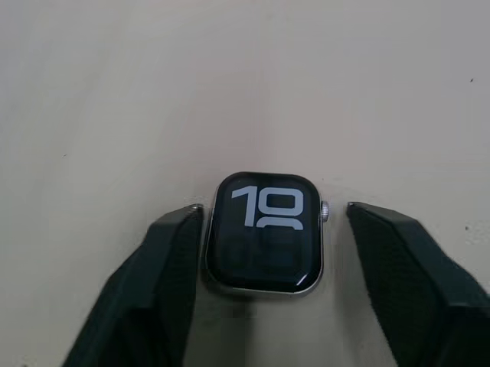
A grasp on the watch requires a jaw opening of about 4 cm.
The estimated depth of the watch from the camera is 9 cm.
